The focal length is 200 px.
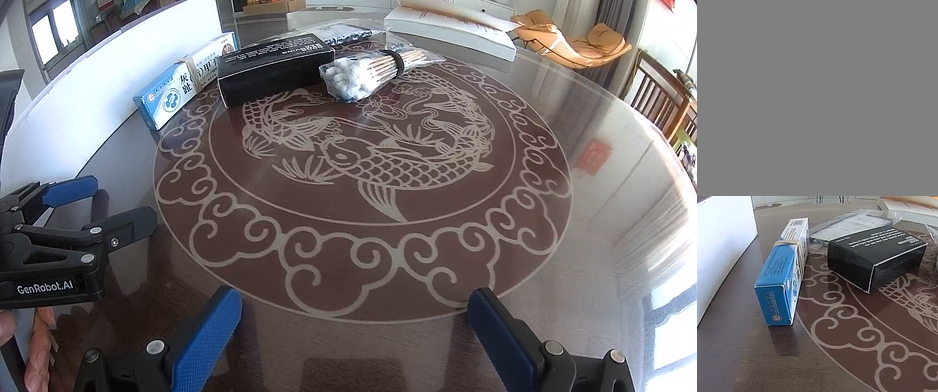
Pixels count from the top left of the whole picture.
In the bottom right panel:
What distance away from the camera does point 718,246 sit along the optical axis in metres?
0.21

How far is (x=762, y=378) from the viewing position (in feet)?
0.40

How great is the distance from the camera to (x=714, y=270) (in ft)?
0.67

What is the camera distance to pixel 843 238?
0.20 m

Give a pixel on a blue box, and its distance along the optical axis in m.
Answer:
(781,278), 0.138 m

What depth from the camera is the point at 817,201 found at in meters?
2.54

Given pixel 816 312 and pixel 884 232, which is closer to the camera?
pixel 816 312

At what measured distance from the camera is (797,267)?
18.5 centimetres

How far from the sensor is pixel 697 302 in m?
0.17

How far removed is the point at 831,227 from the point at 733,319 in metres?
0.20

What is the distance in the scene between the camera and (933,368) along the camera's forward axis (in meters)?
0.12

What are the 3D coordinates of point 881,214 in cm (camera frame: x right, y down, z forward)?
(11.3, -15.4, 35.1)

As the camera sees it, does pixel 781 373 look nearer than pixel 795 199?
Yes

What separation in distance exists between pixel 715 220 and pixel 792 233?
0.09 metres

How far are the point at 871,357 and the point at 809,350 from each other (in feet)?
0.14

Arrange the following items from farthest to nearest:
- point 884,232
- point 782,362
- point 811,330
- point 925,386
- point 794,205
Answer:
point 794,205, point 884,232, point 811,330, point 782,362, point 925,386

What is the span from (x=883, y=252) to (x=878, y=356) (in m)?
0.10

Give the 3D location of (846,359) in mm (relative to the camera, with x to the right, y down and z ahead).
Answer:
(20, 44, 130)
